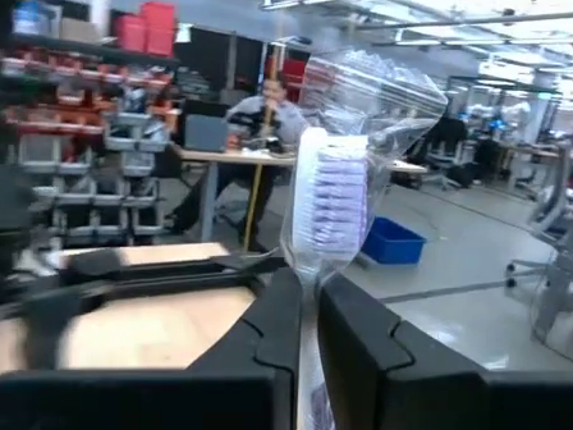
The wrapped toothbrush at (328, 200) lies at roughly 0.11 m from the camera.
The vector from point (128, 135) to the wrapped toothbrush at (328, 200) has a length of 2.12 m.
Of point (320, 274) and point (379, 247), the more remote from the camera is point (379, 247).
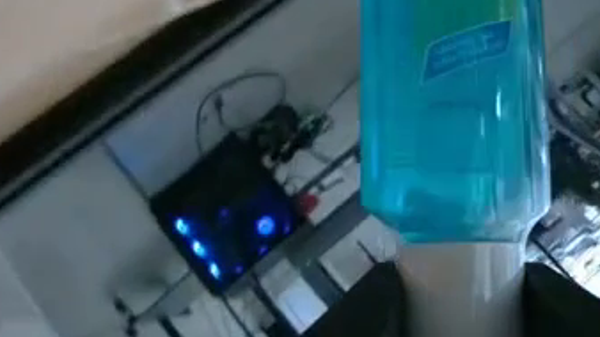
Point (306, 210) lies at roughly 2.58 m from the camera.
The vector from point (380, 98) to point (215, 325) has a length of 3.26 m.
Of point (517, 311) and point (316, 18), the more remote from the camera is point (316, 18).
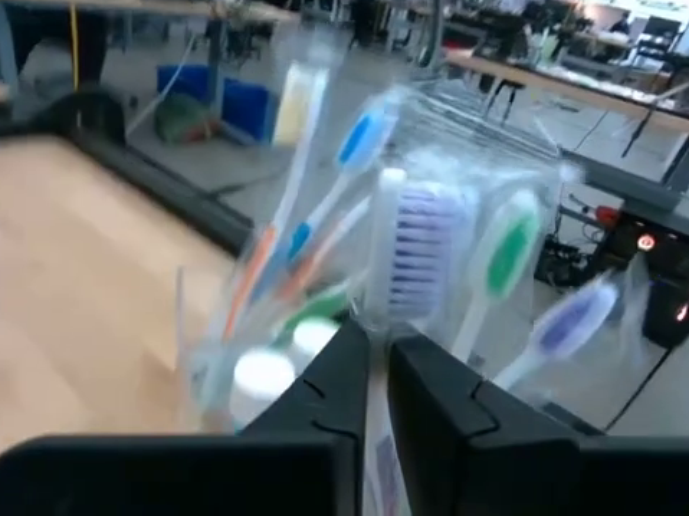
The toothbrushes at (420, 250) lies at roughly 0.11 m from the camera.
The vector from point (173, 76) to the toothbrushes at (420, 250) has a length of 3.37 m.
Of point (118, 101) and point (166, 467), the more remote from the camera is point (118, 101).
